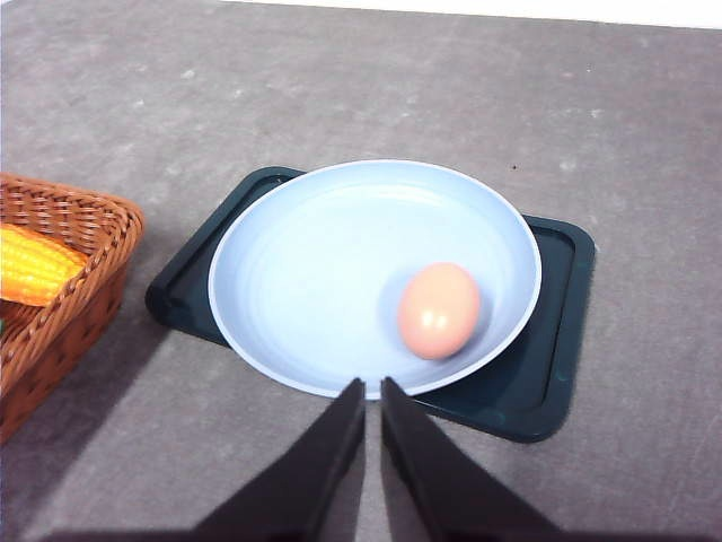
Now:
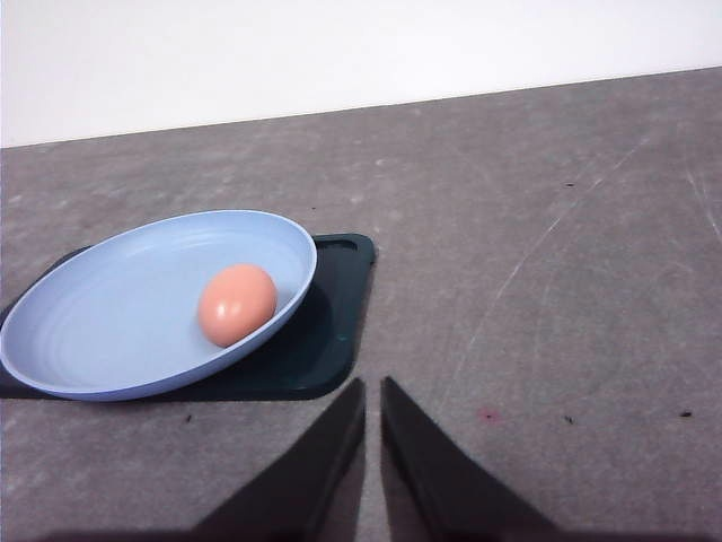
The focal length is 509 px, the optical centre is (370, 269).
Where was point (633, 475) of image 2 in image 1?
out of view
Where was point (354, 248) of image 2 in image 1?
[571, 246]
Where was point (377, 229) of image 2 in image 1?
[594, 219]
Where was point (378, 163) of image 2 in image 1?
[594, 114]
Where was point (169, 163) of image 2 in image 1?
[346, 60]
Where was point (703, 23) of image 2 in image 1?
out of view
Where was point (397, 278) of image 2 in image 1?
[620, 300]
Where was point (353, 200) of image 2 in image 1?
[563, 166]
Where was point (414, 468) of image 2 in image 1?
on the gripper
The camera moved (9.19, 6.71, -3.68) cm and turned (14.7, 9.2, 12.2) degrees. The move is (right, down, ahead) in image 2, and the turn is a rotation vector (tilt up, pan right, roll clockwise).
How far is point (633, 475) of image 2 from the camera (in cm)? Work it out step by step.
Match in image 1: out of view, so can't triangulate
Estimated depth ≈ 21.8 cm
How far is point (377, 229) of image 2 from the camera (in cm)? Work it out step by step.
Match in image 1: (594, 219)
Lens distortion: small
Corrected for the turn = (594, 219) rotated by (-14.7, -9.2, -12.2) degrees = (501, 313)
Disparity in x = 501 - 377 = 124 px
Pixels from centre = 501 - 370 = 131 px
Depth = (focal length * move right - pixels from centre * move ahead) / disparity = (509 * 9.19 - 131 * (-3.68)) / 124 = (4677.71 - (-482.08)) / 124 = 5159.79 / 124 = 41.6 cm
